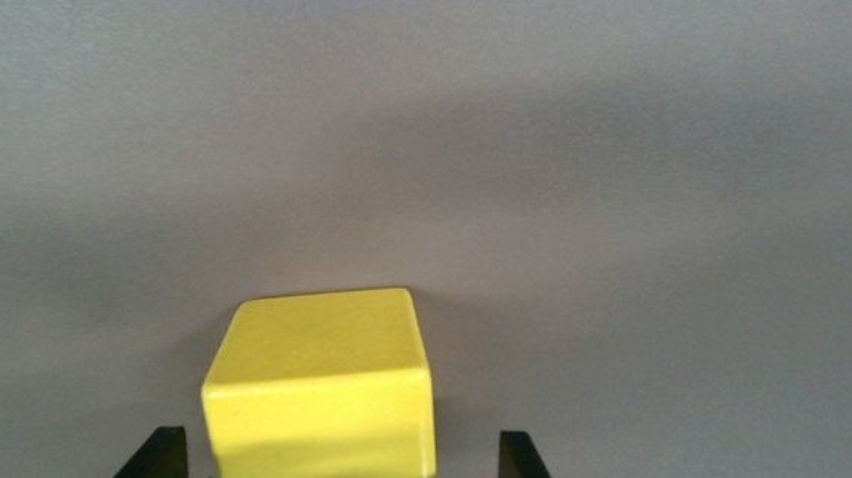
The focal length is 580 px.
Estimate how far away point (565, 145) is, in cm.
15.9
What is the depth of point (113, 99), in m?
0.15
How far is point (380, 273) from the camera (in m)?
0.17
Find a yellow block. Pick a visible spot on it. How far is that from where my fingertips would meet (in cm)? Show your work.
Where the fingertips would meet: at (348, 449), depth ≈ 16.4 cm
Yellow block: at (325, 423), depth ≈ 12.8 cm
Forward = object depth − fingertip depth = 12.8 − 16.4 = -3.6 cm
Right of the fingertips ≈ -0.3 cm
Down from the fingertips ≈ -1.9 cm
Distance = √(forward² + right² + down²) = √((-3.6)² + (-0.3)² + (-1.9)²) = 4.1 cm
